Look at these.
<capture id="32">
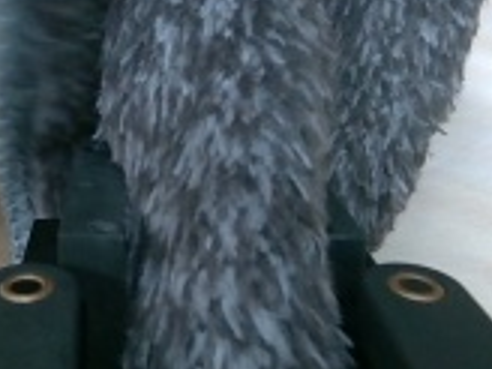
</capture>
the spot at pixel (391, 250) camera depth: 14.1 centimeters
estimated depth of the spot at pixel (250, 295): 6.7 centimeters
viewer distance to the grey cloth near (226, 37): 7.7 centimeters
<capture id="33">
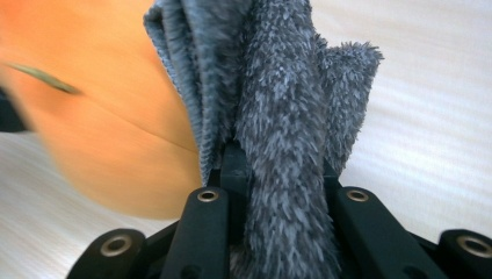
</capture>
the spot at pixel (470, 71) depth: 20.6 centimeters
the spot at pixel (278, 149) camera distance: 7.3 centimeters
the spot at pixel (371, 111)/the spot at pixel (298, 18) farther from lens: the spot at pixel (371, 111)
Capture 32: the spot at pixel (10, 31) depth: 8.5 centimeters
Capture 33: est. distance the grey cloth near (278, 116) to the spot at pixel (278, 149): 1.0 centimeters
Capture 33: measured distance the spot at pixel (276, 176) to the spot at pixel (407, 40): 22.9 centimeters
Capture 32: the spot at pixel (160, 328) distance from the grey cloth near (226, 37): 3.4 centimeters
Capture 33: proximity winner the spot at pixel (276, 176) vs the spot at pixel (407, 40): the spot at pixel (276, 176)
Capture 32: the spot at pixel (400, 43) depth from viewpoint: 10.2 centimeters
